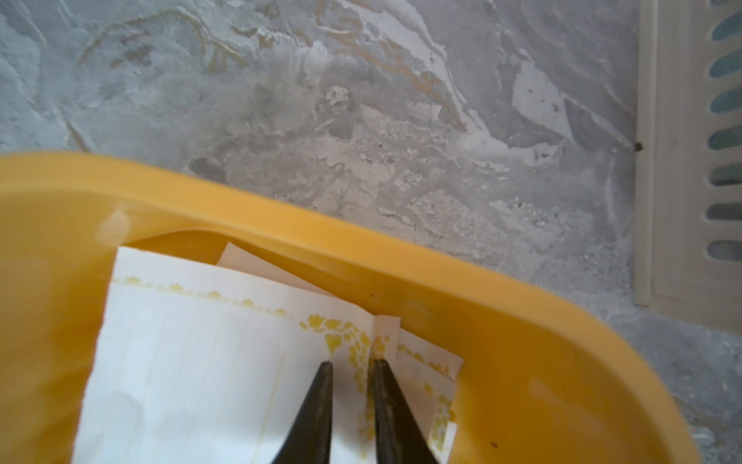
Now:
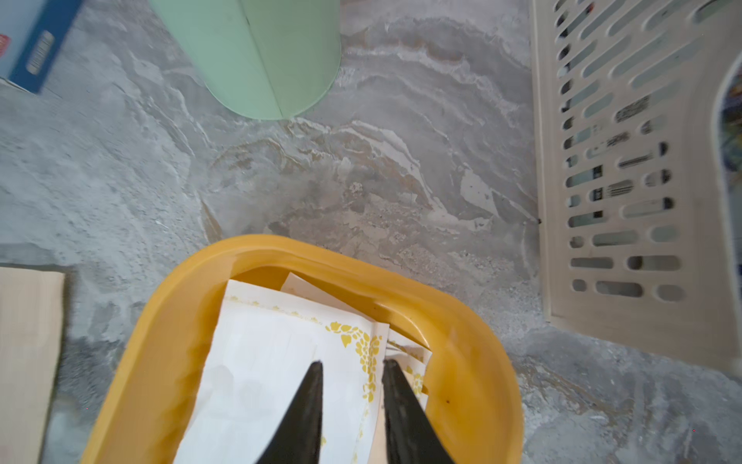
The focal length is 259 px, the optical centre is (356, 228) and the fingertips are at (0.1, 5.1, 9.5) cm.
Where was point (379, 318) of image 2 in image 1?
[383, 310]
